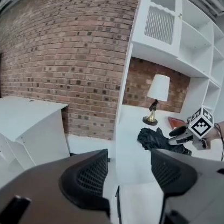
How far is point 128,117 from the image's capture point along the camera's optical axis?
67.9 cm

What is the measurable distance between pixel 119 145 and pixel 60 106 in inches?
27.38

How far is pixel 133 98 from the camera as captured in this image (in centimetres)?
77.8

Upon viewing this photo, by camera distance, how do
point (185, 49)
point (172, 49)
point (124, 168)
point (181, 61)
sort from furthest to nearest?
point (185, 49) > point (181, 61) > point (172, 49) > point (124, 168)

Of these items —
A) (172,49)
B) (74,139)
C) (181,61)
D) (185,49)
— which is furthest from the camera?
(74,139)

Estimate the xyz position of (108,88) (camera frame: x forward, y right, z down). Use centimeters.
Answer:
(76.2, -3.5, -21.9)

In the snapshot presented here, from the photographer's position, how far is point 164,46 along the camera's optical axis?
32.2 cm

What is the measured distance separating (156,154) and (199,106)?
81.5 centimetres

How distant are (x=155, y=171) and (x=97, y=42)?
2.939ft

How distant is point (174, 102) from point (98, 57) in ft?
3.053

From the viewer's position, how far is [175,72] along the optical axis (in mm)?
634

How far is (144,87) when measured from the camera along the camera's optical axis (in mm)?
730

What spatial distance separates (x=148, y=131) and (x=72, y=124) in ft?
2.810

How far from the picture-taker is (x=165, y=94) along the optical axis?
18.70 inches

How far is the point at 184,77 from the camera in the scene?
636mm

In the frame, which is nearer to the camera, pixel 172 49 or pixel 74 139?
pixel 172 49

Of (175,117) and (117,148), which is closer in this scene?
(117,148)

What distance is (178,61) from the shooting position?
1.254 feet

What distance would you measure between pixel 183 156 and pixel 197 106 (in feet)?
2.724

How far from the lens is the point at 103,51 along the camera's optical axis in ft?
2.098

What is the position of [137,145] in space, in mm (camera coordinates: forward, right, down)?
(380, 122, 168)

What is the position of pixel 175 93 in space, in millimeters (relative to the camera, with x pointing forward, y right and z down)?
(717, 697, -212)
